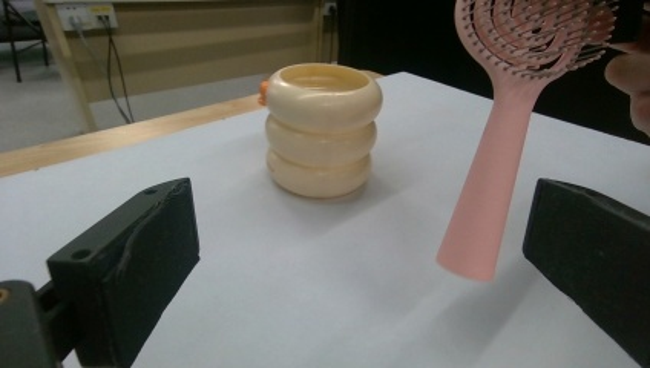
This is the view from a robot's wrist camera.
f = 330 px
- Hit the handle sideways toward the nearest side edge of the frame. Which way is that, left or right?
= right
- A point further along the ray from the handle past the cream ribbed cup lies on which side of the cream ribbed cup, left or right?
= left
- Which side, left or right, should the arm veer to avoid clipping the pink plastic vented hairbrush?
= left
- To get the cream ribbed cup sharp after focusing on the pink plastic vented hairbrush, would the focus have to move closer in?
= no
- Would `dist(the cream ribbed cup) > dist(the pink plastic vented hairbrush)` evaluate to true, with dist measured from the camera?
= yes
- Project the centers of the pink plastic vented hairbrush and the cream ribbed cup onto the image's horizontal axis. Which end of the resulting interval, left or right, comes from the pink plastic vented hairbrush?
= right
